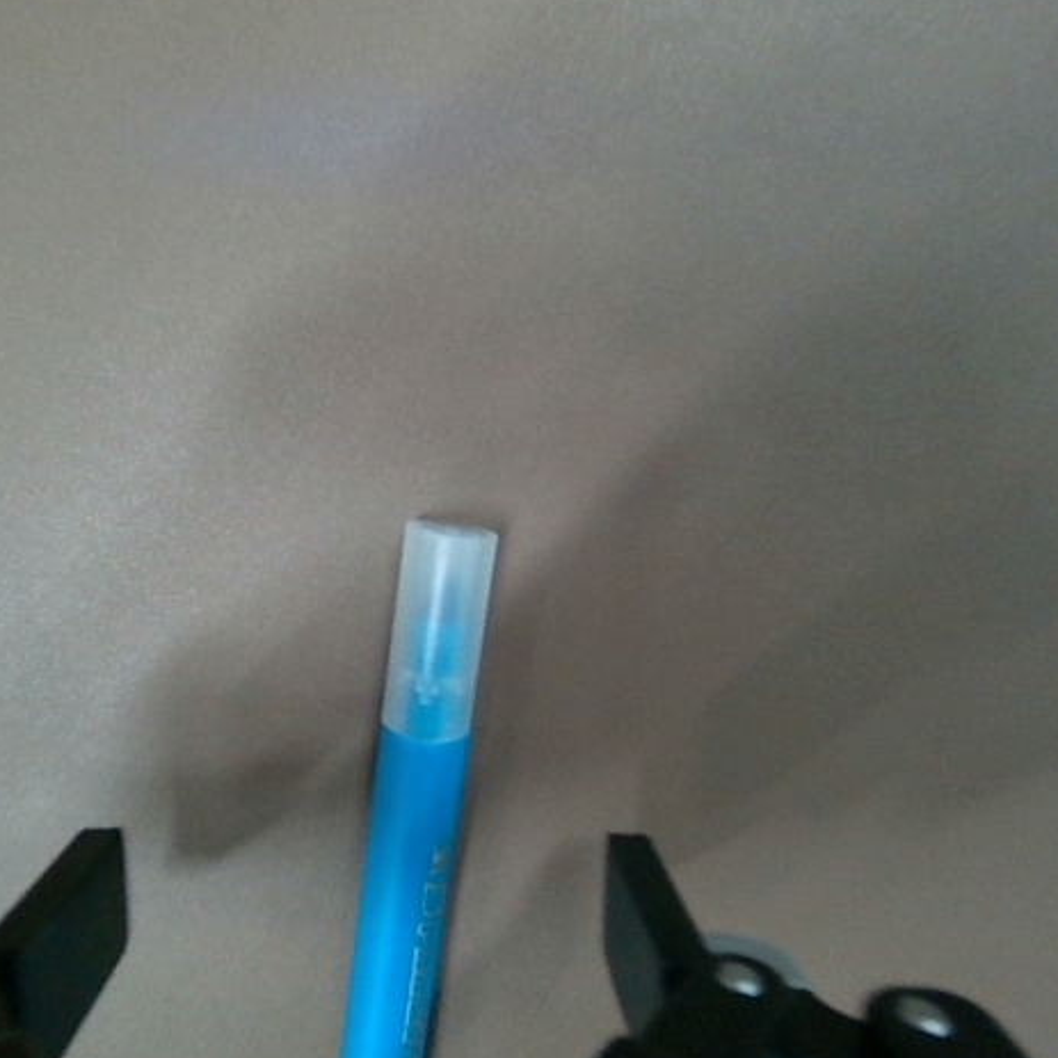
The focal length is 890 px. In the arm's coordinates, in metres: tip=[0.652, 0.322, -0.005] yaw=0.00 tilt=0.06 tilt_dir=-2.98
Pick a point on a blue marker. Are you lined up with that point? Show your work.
Blue marker: pixel (423, 812)
Going straight down, the gripper lands at: (374, 860)
Error right in the image: about 0.010 m
Error up in the image: about 0.012 m
Image right, in the arm's axes = (cos(yaw), sin(yaw)) = (cos(0.00), sin(0.00)) = (1.000, 0.000)
Image up, in the arm's axes = (-sin(yaw), cos(yaw)) = (0.000, 1.000)
Move = error right * image right + error up * image up = 0.010 * (1.000, 0.000) + 0.012 * (0.000, 1.000) = (0.010, 0.012) m
Target = tip + move = (0.652, 0.322) + (0.010, 0.012) = (0.662, 0.334) m
Distance to move = sqrt(0.010^2 + 0.012^2) = 0.016 m
Lined up (within 0.02 m)? 0.016 < 0.02, so yes
